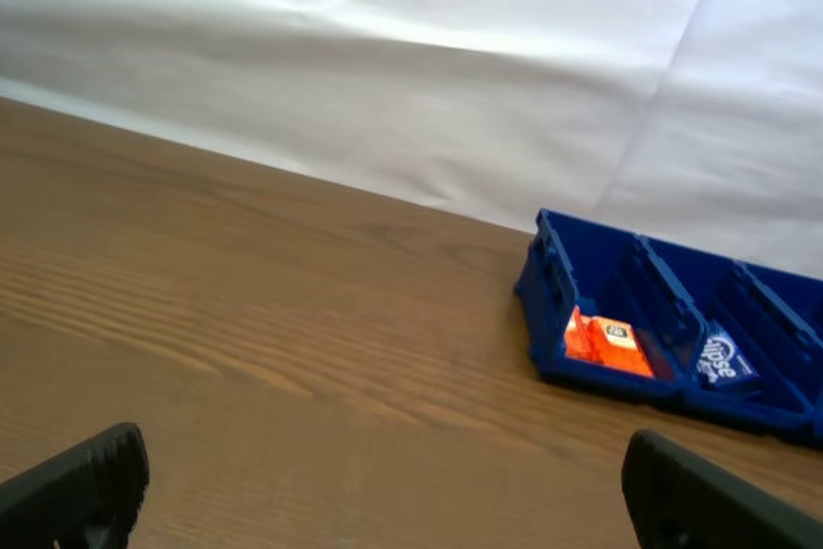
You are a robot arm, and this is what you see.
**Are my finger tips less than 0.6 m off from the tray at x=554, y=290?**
yep

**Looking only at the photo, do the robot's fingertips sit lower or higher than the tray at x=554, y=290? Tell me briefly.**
The robot's fingertips are lower in the photo.

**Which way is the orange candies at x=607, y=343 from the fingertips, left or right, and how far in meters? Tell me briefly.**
That's 0.165 m to the right.

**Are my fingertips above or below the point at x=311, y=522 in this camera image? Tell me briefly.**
The fingertips appear above the point at x=311, y=522 in the camera image.

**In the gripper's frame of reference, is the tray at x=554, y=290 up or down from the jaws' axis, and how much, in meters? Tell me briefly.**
Move the gripper 0.110 m down.

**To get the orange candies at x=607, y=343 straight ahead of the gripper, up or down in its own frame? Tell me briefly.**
The gripper should go down.

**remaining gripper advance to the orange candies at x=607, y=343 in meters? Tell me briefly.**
0.261 m or so.

